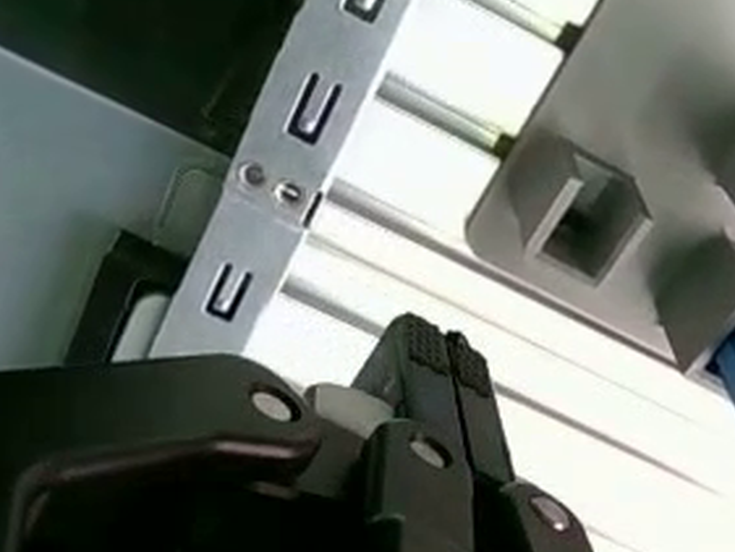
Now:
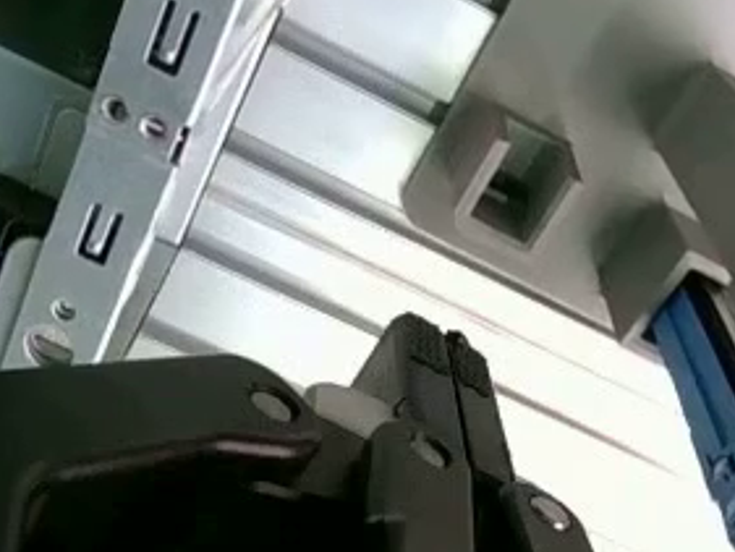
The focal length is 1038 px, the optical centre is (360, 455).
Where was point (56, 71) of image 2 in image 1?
[185, 135]
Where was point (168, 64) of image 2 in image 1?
[308, 133]
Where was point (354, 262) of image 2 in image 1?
[415, 292]
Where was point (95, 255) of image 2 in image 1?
[222, 312]
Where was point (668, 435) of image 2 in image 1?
[719, 460]
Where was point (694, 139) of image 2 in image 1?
out of view
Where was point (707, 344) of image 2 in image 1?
out of view
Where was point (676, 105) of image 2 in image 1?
out of view
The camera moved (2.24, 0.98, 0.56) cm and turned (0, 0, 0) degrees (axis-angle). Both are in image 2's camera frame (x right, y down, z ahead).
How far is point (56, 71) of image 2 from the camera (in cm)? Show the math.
Match in image 1: (185, 135)
Lens distortion: small
With the camera's turn undone = (185, 135) rotated by (0, 0, 0) degrees = (185, 135)
Shift in x = 185 − 56 = 129 px
Pixels from centre = 185 − 360 = -175 px
Depth = (focal length × move right − pixels from centre × move ahead) / shift = (1038 × 2.24 − (-175) × 0.56) / 129 = (2325.12 − (-98)) / 129 = 2423.12 / 129 = 18.8 cm
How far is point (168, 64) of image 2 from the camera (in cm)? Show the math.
Match in image 1: (308, 133)
Lens distortion: small
With the camera's turn undone = (308, 133) rotated by (0, 0, 0) degrees = (308, 133)
Shift in x = 308 − 168 = 140 px
Pixels from centre = 308 − 360 = -52 px
Depth = (focal length × move right − pixels from centre × move ahead) / shift = (1038 × 2.24 − (-52) × 0.56) / 140 = (2325.12 − (-29.12)) / 140 = 2354.24 / 140 = 16.8 cm
